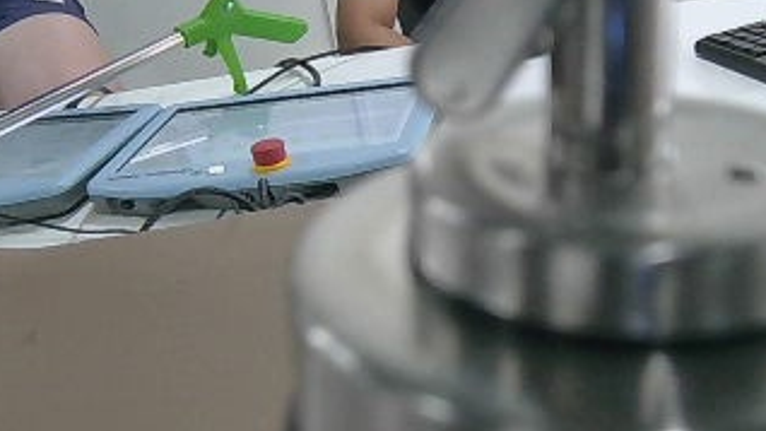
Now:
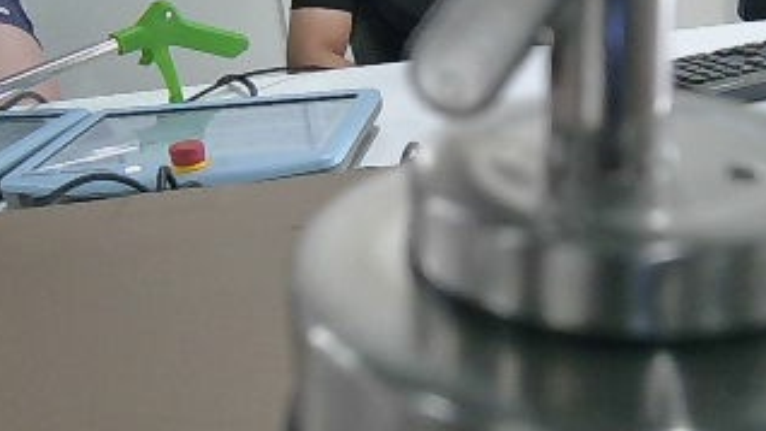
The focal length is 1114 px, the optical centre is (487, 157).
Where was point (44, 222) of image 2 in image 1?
[160, 245]
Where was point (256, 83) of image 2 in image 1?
[317, 67]
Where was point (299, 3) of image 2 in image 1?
out of view
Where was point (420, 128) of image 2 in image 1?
hidden
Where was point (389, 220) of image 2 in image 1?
moved
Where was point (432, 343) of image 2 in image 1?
moved
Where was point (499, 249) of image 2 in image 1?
moved
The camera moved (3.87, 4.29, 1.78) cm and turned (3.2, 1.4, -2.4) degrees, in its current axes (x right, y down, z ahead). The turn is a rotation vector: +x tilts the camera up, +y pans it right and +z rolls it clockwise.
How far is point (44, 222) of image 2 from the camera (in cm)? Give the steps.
Match in image 1: (160, 245)
Lens distortion: small
Corrected for the turn = (160, 245) rotated by (-3.2, -1.4, 2.4) degrees = (123, 294)
Parallax in x = 123 − 44 = 79 px
Pixels from centre = 123 − 487 = -364 px
Depth = (focal length × move right − pixels from centre × move ahead) / parallax = (1114 × 3.87 − (-364) × 1.78) / 79 = (4311.18 − (-647.92)) / 79 = 4959.1 / 79 = 62.8 cm
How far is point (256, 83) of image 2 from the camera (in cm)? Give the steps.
Match in image 1: (317, 67)
Lens distortion: small
Corrected for the turn = (317, 67) rotated by (-3.2, -1.4, 2.4) degrees = (292, 122)
Parallax in y = 122 − 83 = 39 px
Pixels from centre = 122 − 157 = -35 px
Depth = (focal length × move down − pixels from centre × move ahead) / parallax = (1114 × 4.29 − (-35) × 1.78) / 39 = (4779.06 − (-62.3)) / 39 = 4841.36 / 39 = 124.1 cm
